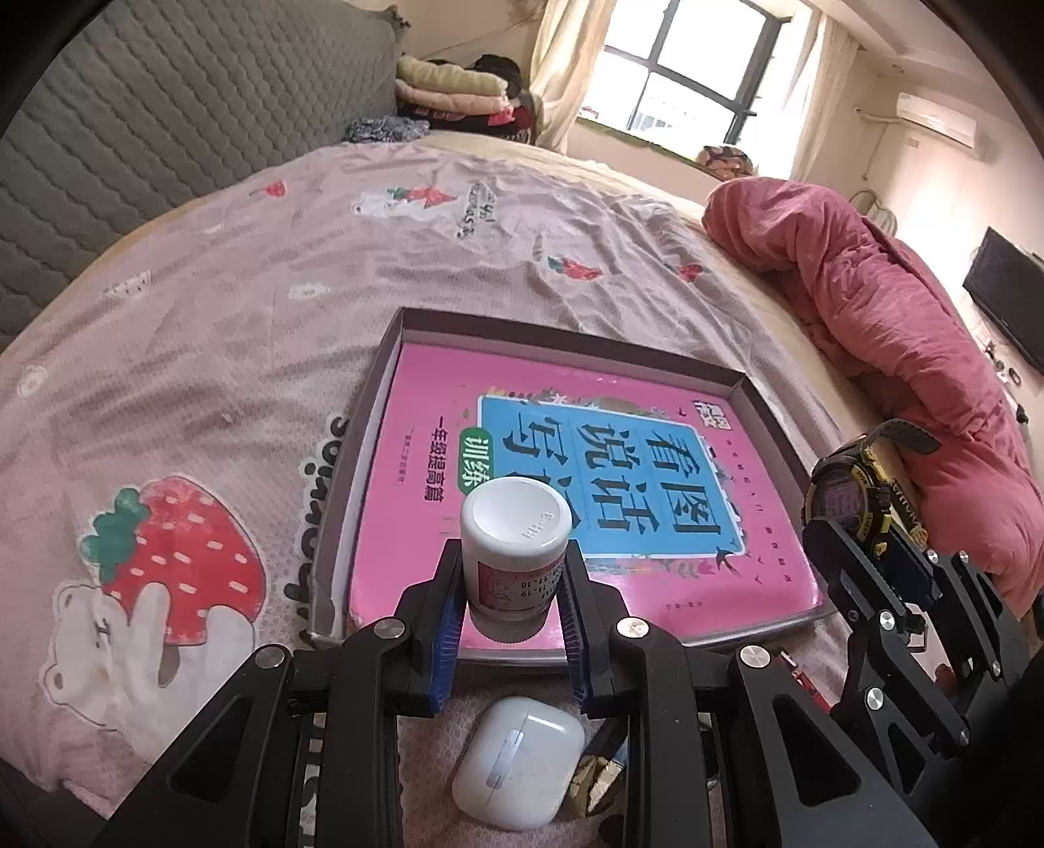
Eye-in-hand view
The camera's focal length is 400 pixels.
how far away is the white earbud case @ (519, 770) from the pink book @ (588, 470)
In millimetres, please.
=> 169 millimetres
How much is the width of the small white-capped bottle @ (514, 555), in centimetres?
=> 2.4 centimetres
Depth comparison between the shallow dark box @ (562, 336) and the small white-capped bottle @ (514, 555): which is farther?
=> The shallow dark box
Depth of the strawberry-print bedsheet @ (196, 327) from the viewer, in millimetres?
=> 232 millimetres
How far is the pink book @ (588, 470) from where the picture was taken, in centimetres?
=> 24.0 centimetres
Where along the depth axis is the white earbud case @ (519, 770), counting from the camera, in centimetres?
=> 11.9 centimetres
